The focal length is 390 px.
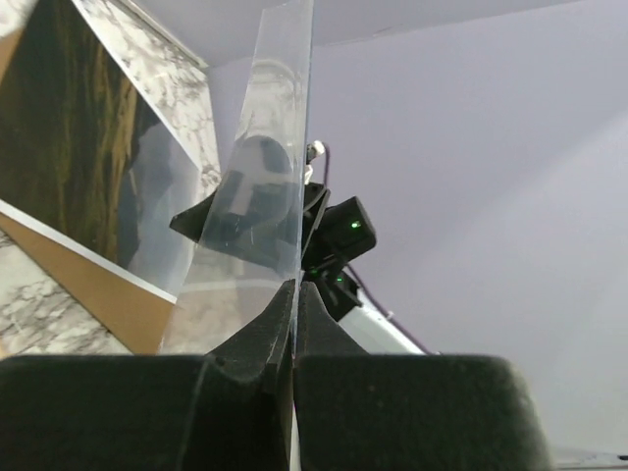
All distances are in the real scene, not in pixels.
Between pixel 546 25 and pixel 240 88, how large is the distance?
0.676 m

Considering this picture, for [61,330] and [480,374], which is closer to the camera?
[480,374]

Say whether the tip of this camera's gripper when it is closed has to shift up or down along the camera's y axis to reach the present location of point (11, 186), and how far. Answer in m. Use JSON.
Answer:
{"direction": "up", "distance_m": 0.069}

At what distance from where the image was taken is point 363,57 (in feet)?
2.843

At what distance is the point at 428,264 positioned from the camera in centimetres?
89.1

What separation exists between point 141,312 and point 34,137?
0.846 ft

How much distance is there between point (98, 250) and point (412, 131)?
0.677 metres

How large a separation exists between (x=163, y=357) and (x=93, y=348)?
492 mm

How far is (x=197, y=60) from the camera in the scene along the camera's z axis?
0.841 m

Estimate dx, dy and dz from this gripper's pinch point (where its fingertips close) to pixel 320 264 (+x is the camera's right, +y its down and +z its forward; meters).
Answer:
(0.011, 0.013, 0.362)

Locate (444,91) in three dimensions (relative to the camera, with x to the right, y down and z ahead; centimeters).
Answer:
(28.1, -32.7, 84.3)

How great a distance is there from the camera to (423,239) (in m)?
0.887

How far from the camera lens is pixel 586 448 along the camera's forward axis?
2.903 ft

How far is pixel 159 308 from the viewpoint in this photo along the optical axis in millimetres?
584

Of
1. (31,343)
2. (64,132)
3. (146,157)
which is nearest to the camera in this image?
(31,343)

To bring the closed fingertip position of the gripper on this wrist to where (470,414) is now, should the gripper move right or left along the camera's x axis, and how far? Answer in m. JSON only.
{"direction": "right", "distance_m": 0.019}

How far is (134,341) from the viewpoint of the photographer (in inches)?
20.34

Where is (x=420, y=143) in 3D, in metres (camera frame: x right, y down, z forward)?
(0.232, -0.218, 0.865)

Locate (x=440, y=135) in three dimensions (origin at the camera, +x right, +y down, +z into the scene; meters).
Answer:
(0.274, -0.233, 0.855)

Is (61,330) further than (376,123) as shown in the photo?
No

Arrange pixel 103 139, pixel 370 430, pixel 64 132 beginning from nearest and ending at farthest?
pixel 370 430 → pixel 64 132 → pixel 103 139

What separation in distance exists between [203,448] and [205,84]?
94.2cm

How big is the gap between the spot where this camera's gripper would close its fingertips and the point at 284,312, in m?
0.041

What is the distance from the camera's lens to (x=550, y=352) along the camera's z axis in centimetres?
86.5

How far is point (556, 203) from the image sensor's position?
0.824 meters

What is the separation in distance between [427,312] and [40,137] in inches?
31.32

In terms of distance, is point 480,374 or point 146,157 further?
point 146,157
